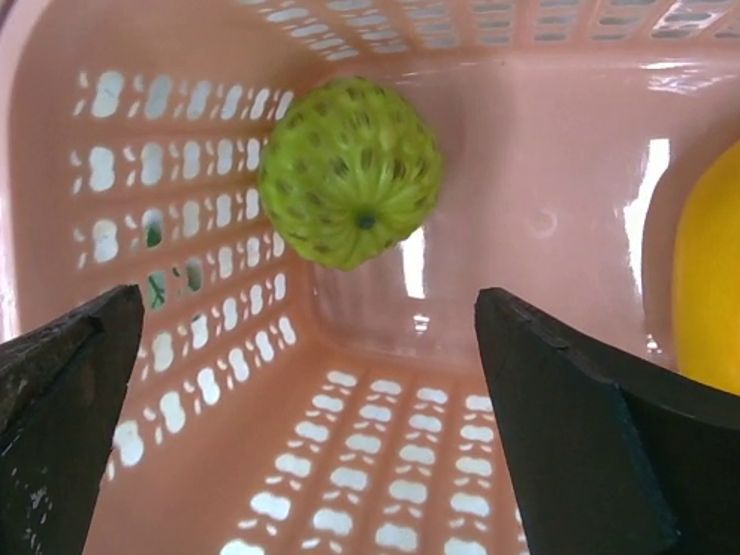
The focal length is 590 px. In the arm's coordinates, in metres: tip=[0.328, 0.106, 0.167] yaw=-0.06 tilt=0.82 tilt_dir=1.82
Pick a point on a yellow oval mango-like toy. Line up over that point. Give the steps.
Yellow oval mango-like toy: at (737, 256)
Where the gripper would land: (385, 245)
Offset right in the image: about 0.126 m
Offset up in the image: about 0.002 m
Image right, in the arm's axes = (cos(yaw), sin(yaw)) = (cos(-0.06), sin(-0.06)) = (0.998, -0.060)
Image up, in the arm's axes = (-sin(yaw), cos(yaw)) = (0.060, 0.998)
Move = offset right * image right + offset up * image up = 0.126 * (0.998, -0.060) + 0.002 * (0.060, 0.998) = (0.126, -0.006) m
Target = tip + move = (0.328, 0.106) + (0.126, -0.006) = (0.454, 0.100) m
Length of the move = sqrt(0.126^2 + (-0.006)^2) = 0.126 m
Lined up before moving (within 0.02 m)? 0.126 >= 0.02, so no
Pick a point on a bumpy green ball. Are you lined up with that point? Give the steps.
Bumpy green ball: at (352, 166)
Where the gripper would land: (385, 245)
Offset right in the image: about -0.007 m
Offset up in the image: about 0.033 m
Image right, in the arm's axes = (cos(yaw), sin(yaw)) = (cos(-0.06), sin(-0.06)) = (0.998, -0.060)
Image up, in the arm's axes = (-sin(yaw), cos(yaw)) = (0.060, 0.998)
Move = offset right * image right + offset up * image up = -0.007 * (0.998, -0.060) + 0.033 * (0.060, 0.998) = (-0.005, 0.033) m
Target = tip + move = (0.328, 0.106) + (-0.005, 0.033) = (0.323, 0.139) m
Length of the move = sqrt((-0.005)^2 + 0.033^2) = 0.033 m
Lined up (within 0.02 m)? 0.033 >= 0.02, so no
